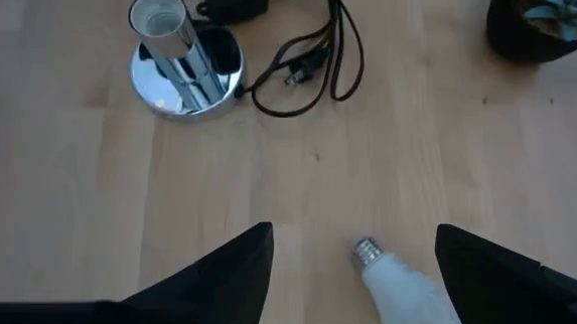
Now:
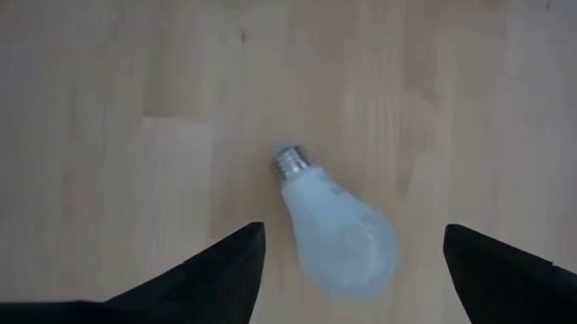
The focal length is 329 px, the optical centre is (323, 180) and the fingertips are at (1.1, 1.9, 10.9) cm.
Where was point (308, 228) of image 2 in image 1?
[389, 306]
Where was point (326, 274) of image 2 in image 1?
out of view
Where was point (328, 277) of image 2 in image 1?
out of view
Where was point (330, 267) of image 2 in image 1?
out of view
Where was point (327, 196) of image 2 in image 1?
[401, 276]
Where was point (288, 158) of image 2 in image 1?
[365, 248]
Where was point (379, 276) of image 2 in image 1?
out of view
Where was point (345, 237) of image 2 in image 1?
[423, 310]
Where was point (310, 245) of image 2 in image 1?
[393, 319]
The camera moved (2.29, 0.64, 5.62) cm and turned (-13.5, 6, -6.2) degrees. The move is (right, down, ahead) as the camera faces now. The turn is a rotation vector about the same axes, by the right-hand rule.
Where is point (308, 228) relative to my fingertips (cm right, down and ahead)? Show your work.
In image 1: (389, 306)
Lens distortion: small
With the camera's turn undone = (389, 306) rotated by (13.5, -6, 6.2) degrees = (342, 226)
Disparity in x = 342 − 308 = 34 px
Pixels from centre = 342 − 323 = 19 px
Depth = (focal length × move right − pixels from centre × move ahead) ÷ disparity = (329 × 2.29 − 19 × 5.62) ÷ 34 = (753.41 − 106.78) ÷ 34 = 646.63 ÷ 34 = 19.0 cm
Right of the camera = (x − centre x) × depth ÷ focal length = (308 − 323) × 19.0 ÷ 329 = -0.9 cm
Down from the camera = (y − centre y) × depth ÷ focal length = (228 − 180) × 19.0 ÷ 329 = 2.8 cm
From the fingertips = (right, down, depth) − fingertips = (-0.9, 2.8, 19.0) − (1.1, 1.9, 10.9) = (-2.0, 0.9, 8.1) cm
Would closing now pinch that exact spot? no
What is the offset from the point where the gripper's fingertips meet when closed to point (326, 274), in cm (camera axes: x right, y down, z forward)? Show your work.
In image 1: out of view, so can't triangulate
Estimated depth ≈ 17.9 cm
Right of the camera = (x − centre x) × depth ÷ focal length = (326 − 323) × 17.9 ÷ 329 = 0.2 cm
Down from the camera = (y − centre y) × depth ÷ focal length = (274 − 180) × 17.9 ÷ 329 = 5.1 cm
From the fingertips = (right, down, depth) − fingertips = (0.2, 5.1, 17.9) − (1.1, 1.9, 10.9) = (-0.9, 3.2, 7.0) cm
Would closing now pinch that exact spot? no
